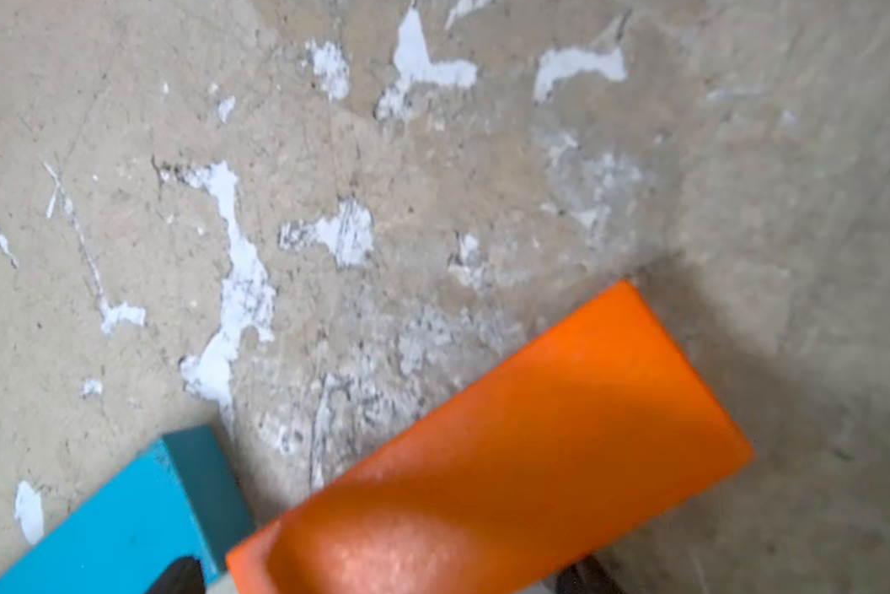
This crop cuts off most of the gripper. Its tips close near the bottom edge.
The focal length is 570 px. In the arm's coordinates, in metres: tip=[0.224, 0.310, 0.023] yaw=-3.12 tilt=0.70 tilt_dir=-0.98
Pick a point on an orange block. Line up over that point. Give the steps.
Orange block: at (593, 432)
Where the gripper would land: (383, 587)
Error right in the image ~ 0.034 m
Error up in the image ~ 0.026 m
Image right, in the arm's axes = (cos(yaw), sin(yaw)) = (cos(-3.12), sin(-3.12)) = (-1.000, -0.022)
Image up, in the arm's axes = (-sin(yaw), cos(yaw)) = (0.022, -1.000)
Move = error right * image right + error up * image up = 0.034 * (-1.000, -0.022) + 0.026 * (0.022, -1.000) = (-0.033, -0.027) m
Target = tip + move = (0.224, 0.310) + (-0.033, -0.027) = (0.191, 0.283) m
Length of the move = sqrt((-0.033)**2 + (-0.027)**2) = 0.043 m
Lined up to begin with (within 0.02 m)? 0.043 >= 0.02, so no
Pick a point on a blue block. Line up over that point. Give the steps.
Blue block: at (172, 510)
Where the gripper would land: (383, 587)
Error right in the image ~ -0.048 m
Error up in the image ~ 0.006 m
Image right, in the arm's axes = (cos(yaw), sin(yaw)) = (cos(-3.12), sin(-3.12)) = (-1.000, -0.022)
Image up, in the arm's axes = (-sin(yaw), cos(yaw)) = (0.022, -1.000)
Move = error right * image right + error up * image up = -0.048 * (-1.000, -0.022) + 0.006 * (0.022, -1.000) = (0.048, -0.005) m
Target = tip + move = (0.224, 0.310) + (0.048, -0.005) = (0.272, 0.305) m
Length of the move = sqrt(0.048**2 + (-0.005)**2) = 0.048 m
Lined up to begin with (within 0.02 m)? 0.048 >= 0.02, so no
